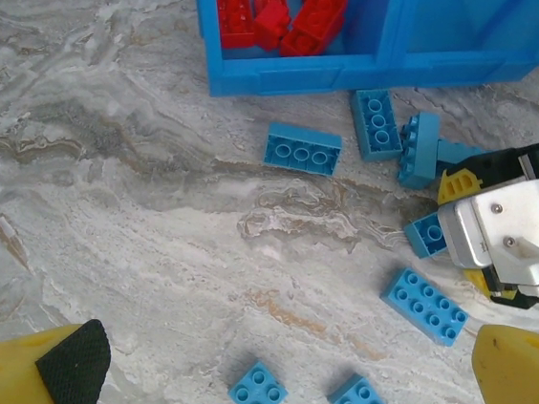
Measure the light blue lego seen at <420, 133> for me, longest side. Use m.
Roughly 0.069 m at its longest.

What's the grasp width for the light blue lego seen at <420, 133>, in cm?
Looks like 2.8 cm.

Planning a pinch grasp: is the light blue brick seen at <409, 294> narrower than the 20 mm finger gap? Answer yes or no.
no

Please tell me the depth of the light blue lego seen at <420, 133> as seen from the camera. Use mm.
It's 332 mm away.

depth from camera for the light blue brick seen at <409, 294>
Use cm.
I'd say 30.4 cm.

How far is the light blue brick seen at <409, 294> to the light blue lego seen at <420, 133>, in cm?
approx 14.1 cm

